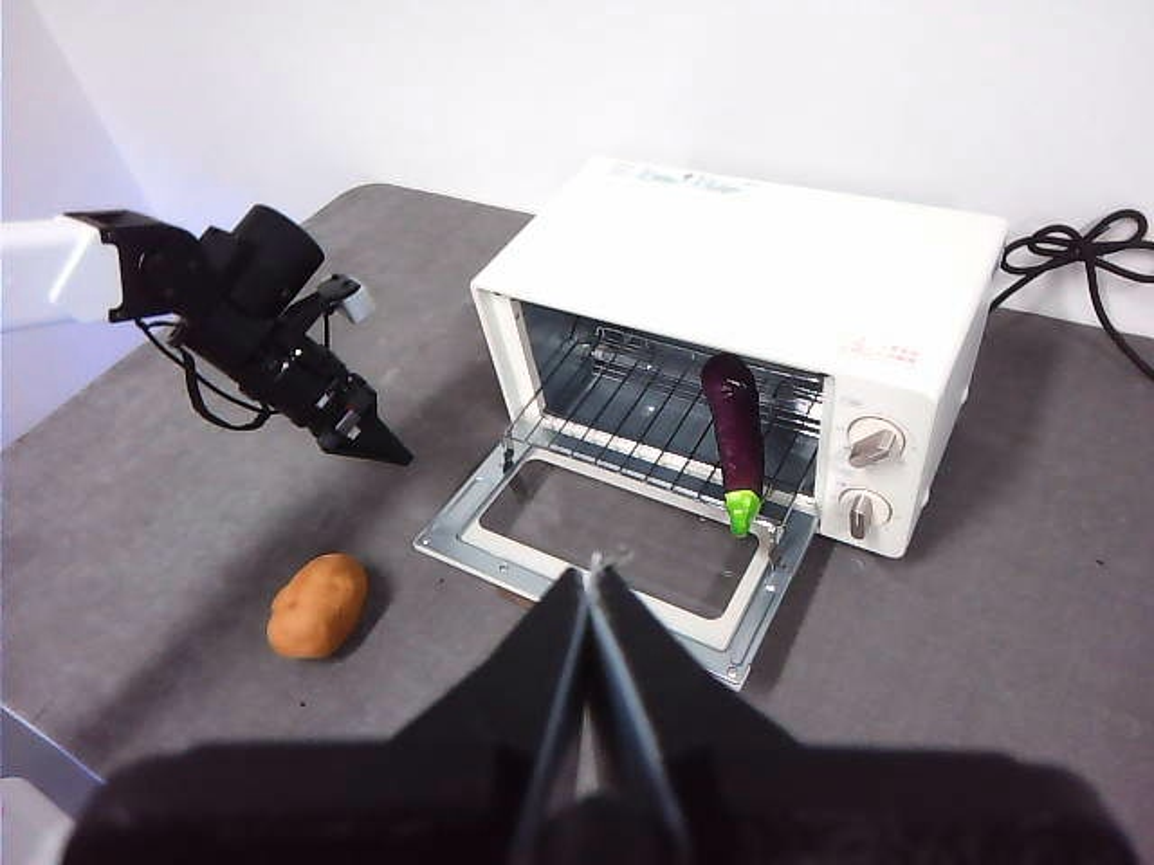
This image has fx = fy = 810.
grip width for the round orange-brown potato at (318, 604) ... 6.3 cm
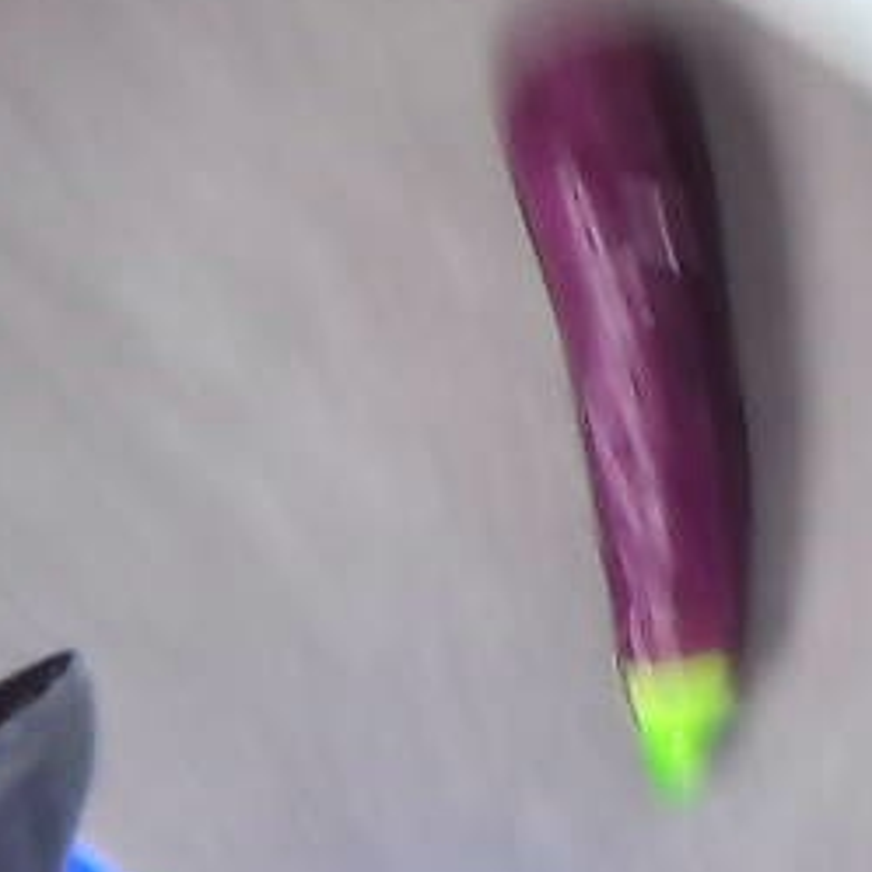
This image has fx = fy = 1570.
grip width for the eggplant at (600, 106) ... 3.5 cm
